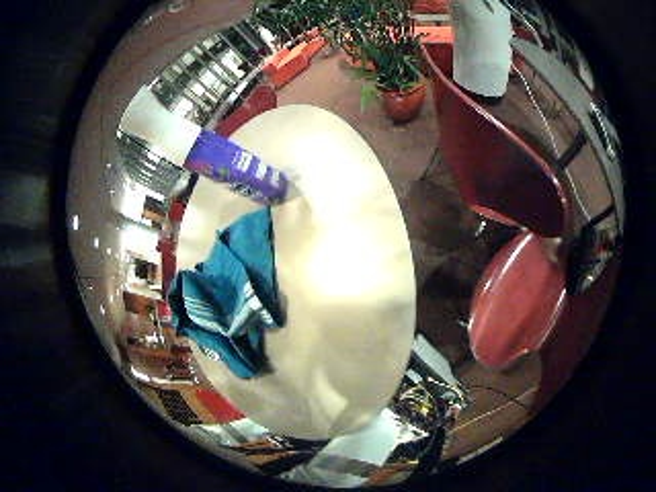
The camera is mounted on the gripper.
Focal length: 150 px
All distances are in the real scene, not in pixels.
**Question:** how far the spot at pixel <374, 316> from the spot at pixel <312, 148>
**Answer:** about 24.9 centimeters

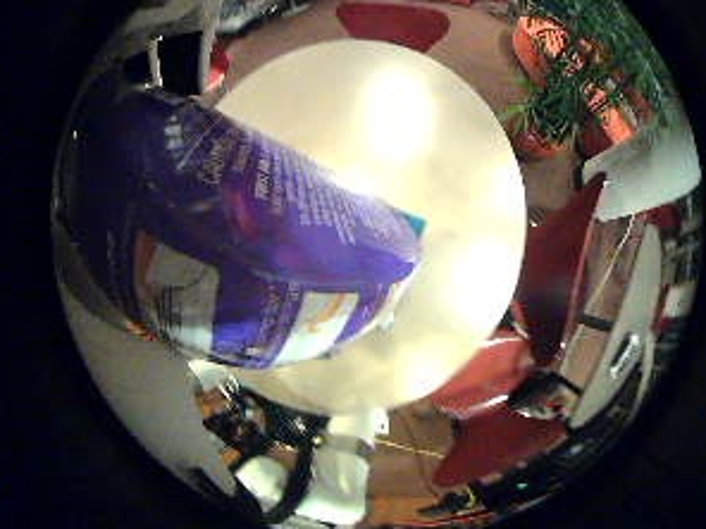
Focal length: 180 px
**Question:** how far the spot at pixel <389, 351> from the spot at pixel <513, 184>
**Answer:** about 35.3 centimeters

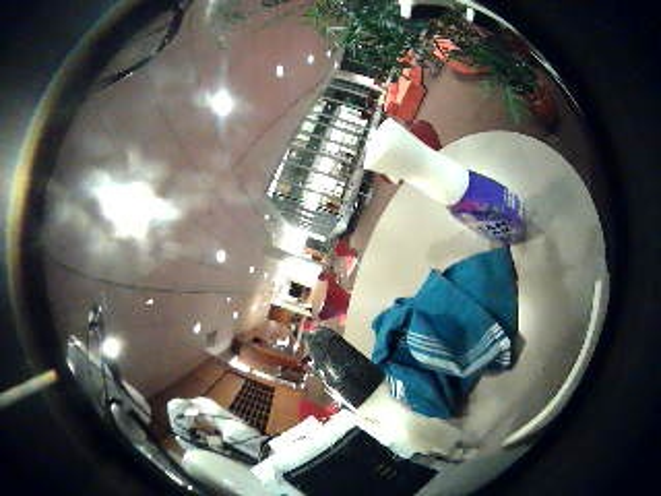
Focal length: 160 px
**Question:** how far the spot at pixel <273, 240> from the spot at pixel <337, 125>
**Answer:** about 482.6 centimeters

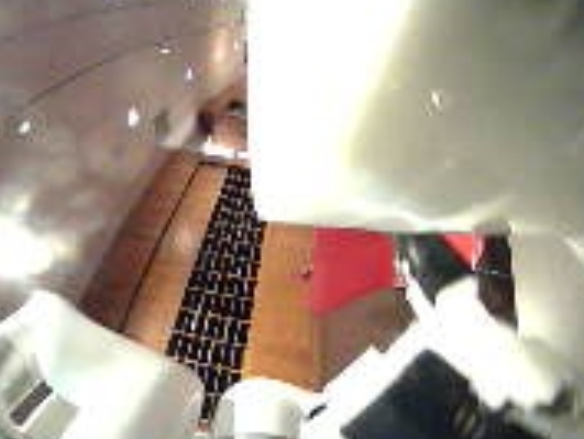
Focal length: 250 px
**Question:** how far the spot at pixel <127, 384> from the spot at pixel <110, 325>
**Answer:** about 345.8 centimeters

